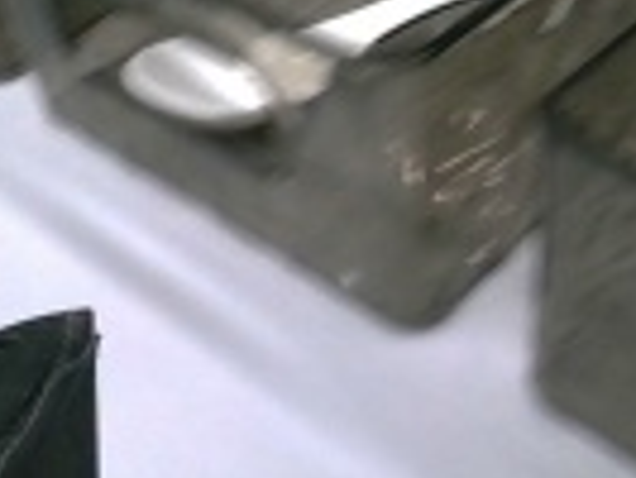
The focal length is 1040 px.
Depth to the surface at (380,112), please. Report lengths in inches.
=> 7.9 inches
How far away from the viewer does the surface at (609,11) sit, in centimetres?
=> 23.3 centimetres
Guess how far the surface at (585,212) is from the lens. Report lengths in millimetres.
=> 178 millimetres
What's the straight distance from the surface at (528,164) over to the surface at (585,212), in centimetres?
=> 6.3 centimetres
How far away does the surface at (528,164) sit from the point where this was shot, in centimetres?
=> 23.9 centimetres
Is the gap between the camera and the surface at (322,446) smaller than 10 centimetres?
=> no
